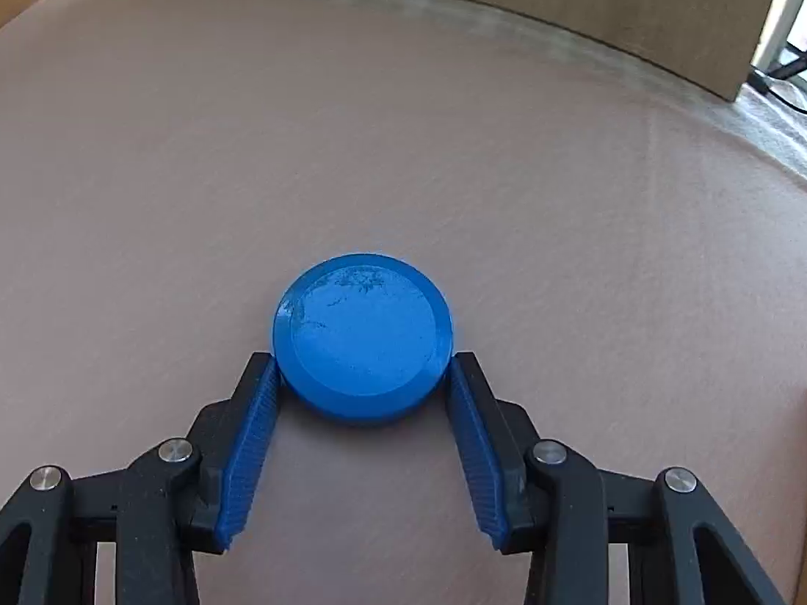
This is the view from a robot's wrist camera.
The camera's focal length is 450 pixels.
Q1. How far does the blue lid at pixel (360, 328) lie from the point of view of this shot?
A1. about 0.115 m

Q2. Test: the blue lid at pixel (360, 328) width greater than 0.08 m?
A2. no

